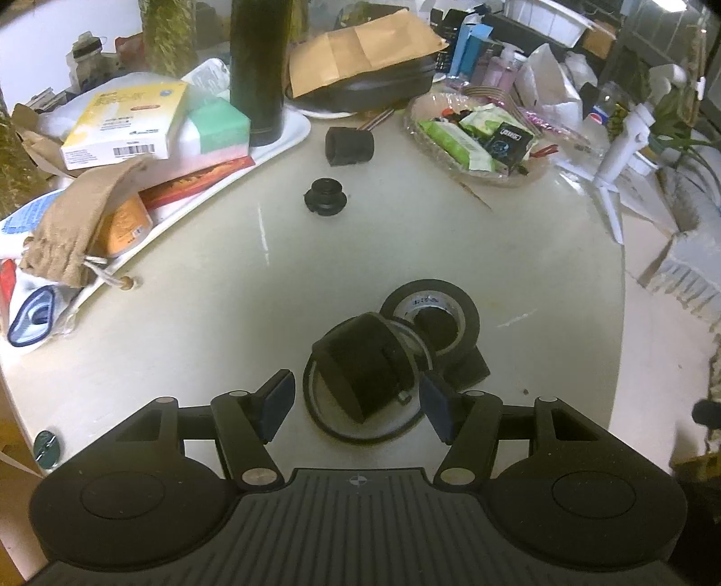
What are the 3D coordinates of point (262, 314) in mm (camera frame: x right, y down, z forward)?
(-72, 11, 250)

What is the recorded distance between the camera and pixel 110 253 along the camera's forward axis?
223 mm

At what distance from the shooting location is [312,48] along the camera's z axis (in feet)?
1.114

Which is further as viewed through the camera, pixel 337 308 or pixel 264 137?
pixel 264 137

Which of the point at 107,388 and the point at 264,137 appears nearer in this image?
the point at 107,388

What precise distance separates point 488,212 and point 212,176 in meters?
0.306

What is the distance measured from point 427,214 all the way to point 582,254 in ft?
0.715

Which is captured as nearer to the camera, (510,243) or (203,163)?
(203,163)

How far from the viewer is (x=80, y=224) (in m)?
0.181

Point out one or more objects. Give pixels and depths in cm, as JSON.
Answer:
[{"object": "black tape roll", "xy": [432, 320], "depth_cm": 24.4}, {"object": "brown pouch", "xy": [76, 221], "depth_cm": 18.1}, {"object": "white tray", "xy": [288, 135], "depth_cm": 36.9}, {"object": "black flask", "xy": [259, 67], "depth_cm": 28.1}, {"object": "cream table", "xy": [203, 325], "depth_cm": 23.7}, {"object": "small black block", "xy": [471, 371], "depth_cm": 23.5}]

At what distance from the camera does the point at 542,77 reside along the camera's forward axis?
19.00 inches

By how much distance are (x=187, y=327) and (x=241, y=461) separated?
201mm

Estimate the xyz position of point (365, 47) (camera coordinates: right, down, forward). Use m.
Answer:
(0.010, -0.329, 0.345)

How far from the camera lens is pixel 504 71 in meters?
0.506

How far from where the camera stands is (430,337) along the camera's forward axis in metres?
0.237

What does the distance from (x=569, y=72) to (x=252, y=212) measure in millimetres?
1027

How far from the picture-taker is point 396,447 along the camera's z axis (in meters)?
0.212

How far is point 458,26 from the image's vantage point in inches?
19.32
